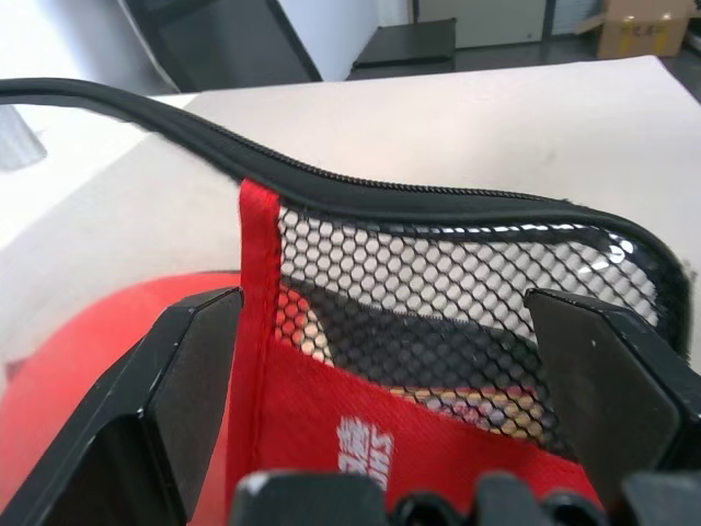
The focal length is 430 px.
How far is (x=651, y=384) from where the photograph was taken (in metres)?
0.064

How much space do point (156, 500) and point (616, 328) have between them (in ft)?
0.260

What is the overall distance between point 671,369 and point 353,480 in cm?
5.1

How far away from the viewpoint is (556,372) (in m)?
0.091

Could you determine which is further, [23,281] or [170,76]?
[170,76]

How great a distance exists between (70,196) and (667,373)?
0.545m

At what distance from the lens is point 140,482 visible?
2.44 inches

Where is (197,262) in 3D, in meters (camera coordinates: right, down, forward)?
(-0.119, -0.005, 0.340)

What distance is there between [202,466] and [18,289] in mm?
370

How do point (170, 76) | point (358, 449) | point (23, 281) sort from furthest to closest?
point (170, 76)
point (23, 281)
point (358, 449)

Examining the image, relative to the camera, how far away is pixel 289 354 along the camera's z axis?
0.140 m

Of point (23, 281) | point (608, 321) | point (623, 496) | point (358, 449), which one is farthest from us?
point (23, 281)

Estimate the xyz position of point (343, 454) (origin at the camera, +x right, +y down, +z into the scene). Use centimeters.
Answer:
(-0.2, 6.0, 13.9)

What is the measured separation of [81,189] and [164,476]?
1.676 ft

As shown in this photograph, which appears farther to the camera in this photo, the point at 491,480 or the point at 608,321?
the point at 608,321

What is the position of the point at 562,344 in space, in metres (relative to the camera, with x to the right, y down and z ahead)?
(0.044, 0.016, 0.089)

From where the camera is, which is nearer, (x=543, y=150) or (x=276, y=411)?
(x=276, y=411)

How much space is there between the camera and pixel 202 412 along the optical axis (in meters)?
0.076

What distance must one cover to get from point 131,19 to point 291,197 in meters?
0.708

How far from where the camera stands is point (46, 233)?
1.370 feet

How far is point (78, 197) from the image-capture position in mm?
464

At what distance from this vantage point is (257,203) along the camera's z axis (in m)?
0.119

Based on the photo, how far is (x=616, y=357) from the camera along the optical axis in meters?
0.071
